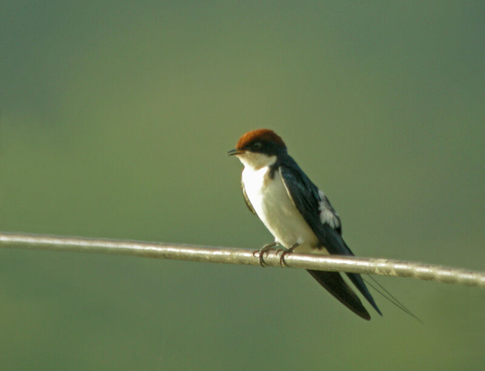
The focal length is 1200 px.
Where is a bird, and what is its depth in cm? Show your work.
Position in the image: (294, 212)
Endpoints: (244, 134), (367, 319)
Size in the image = √((367 − 244)² + (319 − 134)²) = 222 px
Real size ≈ 12.3 cm
Distance from the camera = focal length × real size / size in the image = 1200 × 12.3 / 222 = 66.5 cm
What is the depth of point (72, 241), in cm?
52.8
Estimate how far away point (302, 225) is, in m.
0.66
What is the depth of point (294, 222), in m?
0.66
